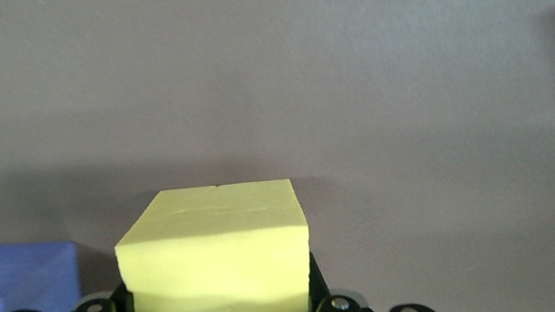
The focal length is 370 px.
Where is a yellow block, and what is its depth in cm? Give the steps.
Pixel: (214, 257)
Endpoints: (122, 276), (307, 269)
Apparent size = √((307 − 122)² + (276 − 269)²) = 185 px
Physical size ≈ 6.1 cm
Distance from the camera = focal length × physical size / apparent size = 370 × 6.1 / 185 = 12.2 cm
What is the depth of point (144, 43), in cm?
19.9
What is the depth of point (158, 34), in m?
0.199
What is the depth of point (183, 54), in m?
0.199
